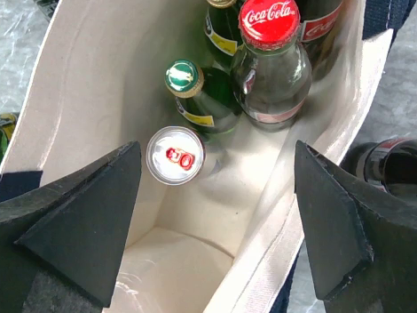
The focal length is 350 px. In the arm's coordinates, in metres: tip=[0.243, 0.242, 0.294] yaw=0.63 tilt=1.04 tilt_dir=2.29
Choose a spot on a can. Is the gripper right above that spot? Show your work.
Can: at (175, 154)
Where the gripper would land: (259, 160)
Gap right in the image ≈ -0.064 m
Gap up in the image ≈ 0.004 m
Image right, in the arm's axes = (cos(yaw), sin(yaw)) = (cos(0.63), sin(0.63)) = (0.808, 0.589)
Image up, in the arm's axes = (-sin(yaw), cos(yaw)) = (-0.589, 0.808)
Move = gap right × image right + gap up × image up = -0.064 × (0.808, 0.589) + 0.004 × (-0.589, 0.808) = (-0.054, -0.034) m
Goal = tip + move = (0.243, 0.242) + (-0.054, -0.034) = (0.189, 0.208) m
Length of the move = √((-0.054)² + (-0.034)²) = 0.064 m
Lined up (within 0.02 m)? 0.064 ≥ 0.02, so no
